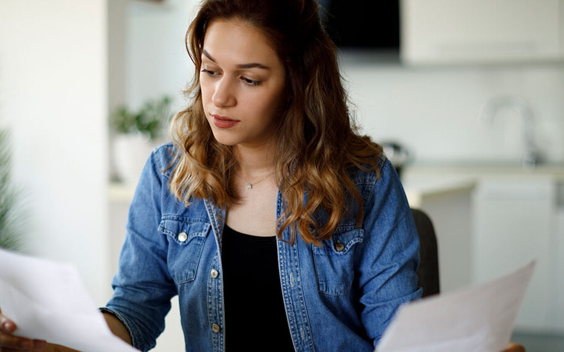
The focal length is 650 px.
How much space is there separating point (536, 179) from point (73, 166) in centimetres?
243

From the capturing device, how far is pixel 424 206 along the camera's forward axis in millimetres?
2355

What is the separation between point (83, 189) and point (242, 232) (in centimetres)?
153

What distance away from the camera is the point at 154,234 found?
128cm

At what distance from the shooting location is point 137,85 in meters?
4.80

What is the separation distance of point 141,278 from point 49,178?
1.59m

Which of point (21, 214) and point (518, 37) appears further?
point (518, 37)

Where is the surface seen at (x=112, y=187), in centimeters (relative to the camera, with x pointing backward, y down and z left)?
(-253, 4, 66)

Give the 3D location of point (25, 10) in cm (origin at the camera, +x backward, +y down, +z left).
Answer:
(-265, -67, 105)

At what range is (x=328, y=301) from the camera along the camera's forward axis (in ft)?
3.93

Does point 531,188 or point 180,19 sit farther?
point 180,19

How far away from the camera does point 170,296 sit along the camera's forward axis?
131cm

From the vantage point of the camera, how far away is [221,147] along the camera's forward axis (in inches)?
52.7

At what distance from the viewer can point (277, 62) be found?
3.89 feet

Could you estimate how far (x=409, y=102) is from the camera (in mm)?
4326

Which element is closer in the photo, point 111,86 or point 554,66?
point 111,86

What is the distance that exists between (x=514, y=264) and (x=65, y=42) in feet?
8.65

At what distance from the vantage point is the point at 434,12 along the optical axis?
151 inches

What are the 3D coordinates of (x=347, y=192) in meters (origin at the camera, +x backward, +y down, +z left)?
(-1.24, 0.03, -0.13)

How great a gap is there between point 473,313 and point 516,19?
3.39m

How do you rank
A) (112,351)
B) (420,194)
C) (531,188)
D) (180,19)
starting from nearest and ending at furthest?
1. (112,351)
2. (420,194)
3. (531,188)
4. (180,19)

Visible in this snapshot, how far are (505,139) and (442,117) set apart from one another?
422mm

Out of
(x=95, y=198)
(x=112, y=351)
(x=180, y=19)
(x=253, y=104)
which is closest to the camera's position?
(x=112, y=351)
